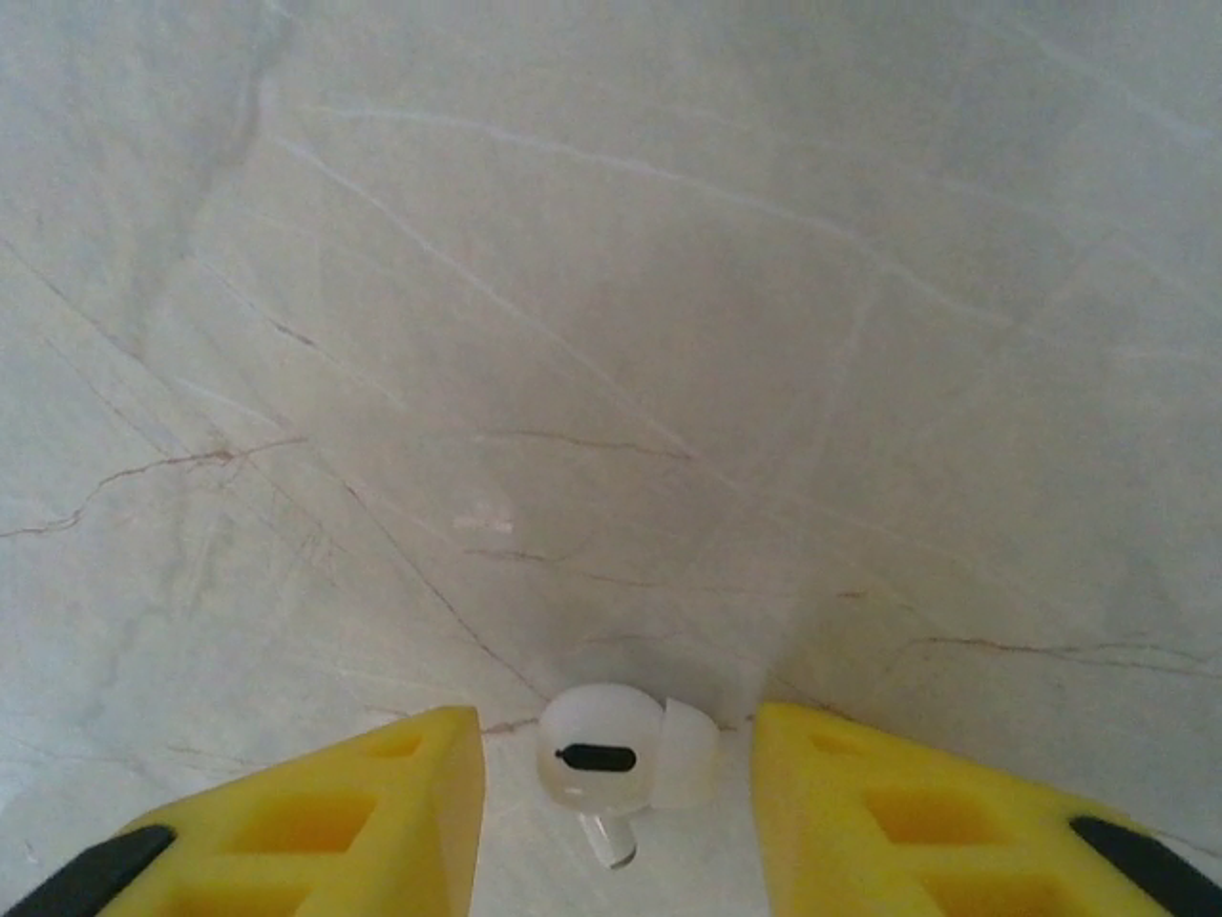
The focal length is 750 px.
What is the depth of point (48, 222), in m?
0.089
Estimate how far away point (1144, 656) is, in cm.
7.4
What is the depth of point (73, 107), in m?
0.080
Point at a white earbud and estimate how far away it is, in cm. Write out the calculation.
Pixel: (617, 753)
Opposite edges: (561, 805), (684, 705)
Size in pixels = √((684 - 561)² + (805 - 705)²) = 159 px
Actual size ≈ 1.9 cm
Distance = focal length · actual size / size in pixels = 750 · 1.9 / 159 = 9.0 cm
